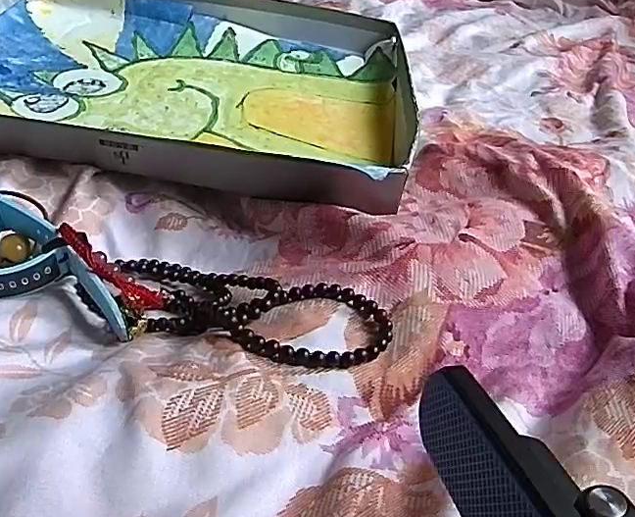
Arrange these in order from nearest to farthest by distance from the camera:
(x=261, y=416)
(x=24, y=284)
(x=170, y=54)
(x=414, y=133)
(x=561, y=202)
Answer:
(x=261, y=416)
(x=24, y=284)
(x=561, y=202)
(x=414, y=133)
(x=170, y=54)

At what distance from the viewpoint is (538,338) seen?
25.5 centimetres

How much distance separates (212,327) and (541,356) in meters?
0.14

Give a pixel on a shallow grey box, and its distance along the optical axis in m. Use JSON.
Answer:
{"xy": [156, 148], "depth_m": 0.322}

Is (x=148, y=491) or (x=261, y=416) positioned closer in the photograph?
(x=148, y=491)

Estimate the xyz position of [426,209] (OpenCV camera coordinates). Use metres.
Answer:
(0.062, -0.026, 0.335)

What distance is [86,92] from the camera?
1.328ft

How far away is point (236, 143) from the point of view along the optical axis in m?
0.38

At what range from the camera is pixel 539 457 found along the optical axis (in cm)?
9.0

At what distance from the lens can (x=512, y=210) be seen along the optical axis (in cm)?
33.0

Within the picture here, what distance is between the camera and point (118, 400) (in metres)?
0.19

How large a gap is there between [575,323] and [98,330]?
21.9 cm

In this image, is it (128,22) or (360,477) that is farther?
(128,22)

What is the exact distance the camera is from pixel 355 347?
0.24 metres

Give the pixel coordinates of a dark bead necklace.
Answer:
[288,321]

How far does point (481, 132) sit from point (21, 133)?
32.8 centimetres

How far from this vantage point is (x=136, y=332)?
0.25m

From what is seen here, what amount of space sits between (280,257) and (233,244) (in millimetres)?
32

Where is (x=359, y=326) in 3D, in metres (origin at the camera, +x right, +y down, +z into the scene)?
(0.018, 0.028, 0.248)
